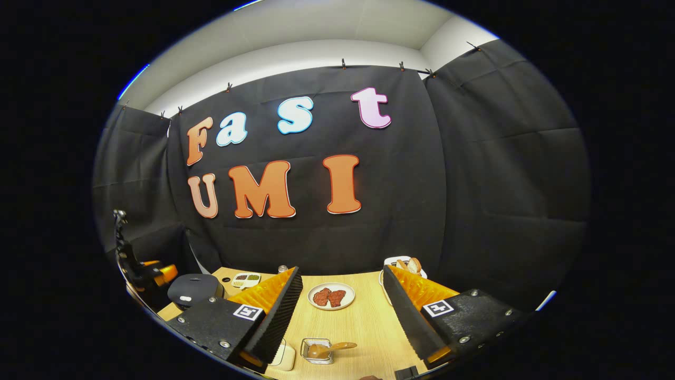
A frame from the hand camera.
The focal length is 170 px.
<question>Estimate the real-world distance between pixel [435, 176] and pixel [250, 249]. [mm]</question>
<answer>1116 mm</answer>
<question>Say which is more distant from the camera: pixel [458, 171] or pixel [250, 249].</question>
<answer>Pixel [250, 249]</answer>
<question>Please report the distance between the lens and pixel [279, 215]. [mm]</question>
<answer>802 mm</answer>
